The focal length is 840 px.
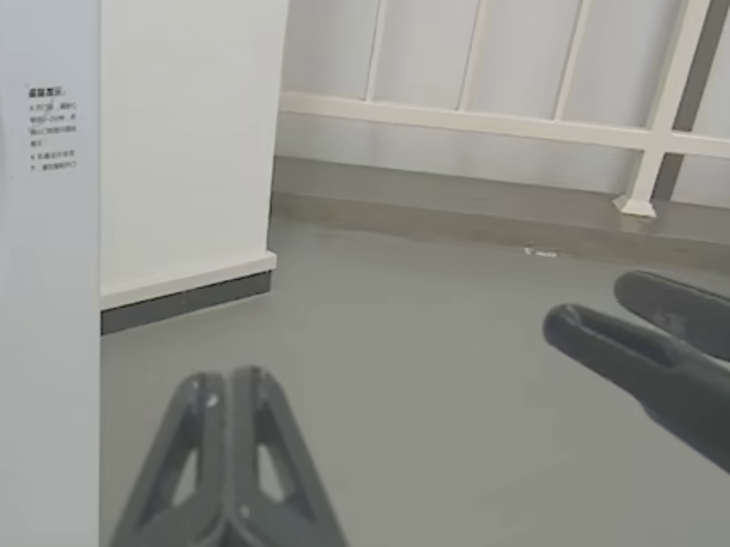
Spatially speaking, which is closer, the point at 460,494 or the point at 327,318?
the point at 460,494

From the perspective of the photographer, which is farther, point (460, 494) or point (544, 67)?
point (544, 67)

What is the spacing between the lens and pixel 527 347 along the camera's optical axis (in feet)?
4.416

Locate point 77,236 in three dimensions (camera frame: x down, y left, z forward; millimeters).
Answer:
(-22, 170, 484)

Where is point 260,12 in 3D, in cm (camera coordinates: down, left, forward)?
(-37.4, 15.3, 123.7)

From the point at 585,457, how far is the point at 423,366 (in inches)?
10.34

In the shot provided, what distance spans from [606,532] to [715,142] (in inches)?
41.54

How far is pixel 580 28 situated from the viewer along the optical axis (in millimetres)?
1731

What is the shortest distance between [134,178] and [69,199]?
73.6 centimetres

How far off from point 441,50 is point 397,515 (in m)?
1.121

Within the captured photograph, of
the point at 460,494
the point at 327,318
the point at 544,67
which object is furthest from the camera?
the point at 544,67

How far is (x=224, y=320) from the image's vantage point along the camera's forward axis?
4.238ft

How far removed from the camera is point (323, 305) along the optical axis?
138.5 centimetres

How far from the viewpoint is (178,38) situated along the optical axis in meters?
1.156

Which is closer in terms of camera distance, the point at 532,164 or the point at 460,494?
the point at 460,494

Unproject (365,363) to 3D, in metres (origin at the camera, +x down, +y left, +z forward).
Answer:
(0.132, 0.002, 1.236)

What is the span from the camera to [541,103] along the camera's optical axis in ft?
5.929

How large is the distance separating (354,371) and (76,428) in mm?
696

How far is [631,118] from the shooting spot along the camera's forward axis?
1.799 metres

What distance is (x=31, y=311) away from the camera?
48.5 centimetres

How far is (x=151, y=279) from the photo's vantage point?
1241 millimetres

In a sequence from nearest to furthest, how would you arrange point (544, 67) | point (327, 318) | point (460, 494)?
point (460, 494)
point (327, 318)
point (544, 67)

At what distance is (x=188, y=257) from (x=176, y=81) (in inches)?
10.71
